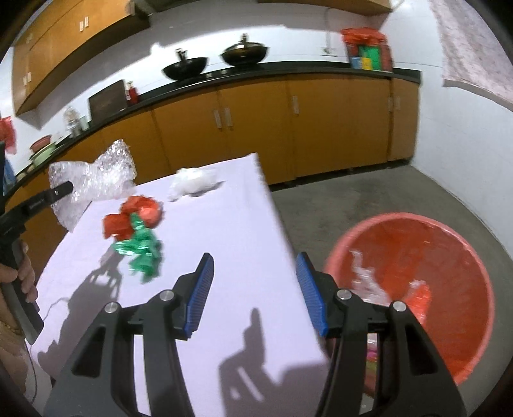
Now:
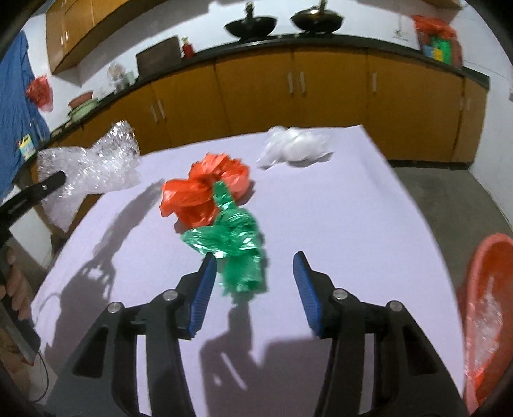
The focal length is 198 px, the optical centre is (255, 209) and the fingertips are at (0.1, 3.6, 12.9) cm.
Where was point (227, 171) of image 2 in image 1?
[142, 206]
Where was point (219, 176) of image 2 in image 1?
[137, 209]
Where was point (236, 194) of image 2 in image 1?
[148, 221]
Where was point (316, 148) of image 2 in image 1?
[206, 180]
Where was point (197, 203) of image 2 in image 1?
[124, 228]
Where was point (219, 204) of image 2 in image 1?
[135, 227]
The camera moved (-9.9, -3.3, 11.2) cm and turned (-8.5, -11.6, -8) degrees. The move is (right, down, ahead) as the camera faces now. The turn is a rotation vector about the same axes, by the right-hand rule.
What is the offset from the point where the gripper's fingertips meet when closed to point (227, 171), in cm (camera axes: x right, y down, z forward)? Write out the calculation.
Same point in image 1: (142, 206)
Lens distortion: too large to triangulate
Depth by eye ≈ 23.5 cm
Right of the camera = (x − centre x) × depth / focal length = (227 − 255) × 23.5 / 198 = -3.3 cm
Down from the camera = (y − centre y) × depth / focal length = (171 − 209) × 23.5 / 198 = -4.5 cm
Offset = (right, down, depth) − fingertips = (-3.3, -4.5, 23.5) − (0.1, 3.6, 12.9) = (-3.4, -8.1, 10.6) cm
Is that point where the fingertips would close? no
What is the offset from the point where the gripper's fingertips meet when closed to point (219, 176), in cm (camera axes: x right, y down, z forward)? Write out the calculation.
Same point in image 1: (137, 209)
Lens distortion: too large to triangulate
Depth by eye ≈ 22.8 cm
Right of the camera = (x − centre x) × depth / focal length = (219 − 255) × 22.8 / 198 = -4.1 cm
Down from the camera = (y − centre y) × depth / focal length = (176 − 209) × 22.8 / 198 = -3.8 cm
Offset = (right, down, depth) − fingertips = (-4.1, -3.8, 22.8) − (0.1, 3.6, 12.9) = (-4.2, -7.4, 9.9) cm
Is that point where the fingertips would close? no
